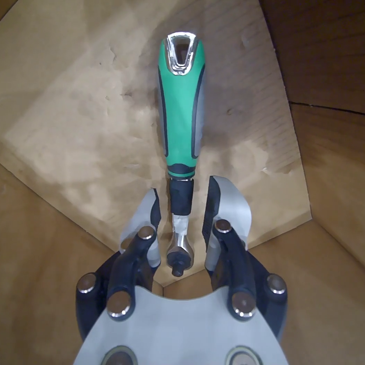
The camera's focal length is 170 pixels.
1. What's the range from the camera to the point at (178, 25) (cm)? Use a full sentence.
In this image, the depth of the point at (178, 25) is roughly 10.0 centimeters.
2. Which of these two is further from the camera: the point at (83, 281), the ratchet wrench at (180, 114)? Use a full sentence.
Of the point at (83, 281) and the ratchet wrench at (180, 114), the one farther from the camera is the ratchet wrench at (180, 114).
3. The point at (73, 245) — depth (cm)? Use a full sentence.
From where the picture was taken, the point at (73, 245) is about 15.7 centimeters away.
4. Tell me if the point at (233, 285) is beyond 3 centimeters from the camera.
Yes
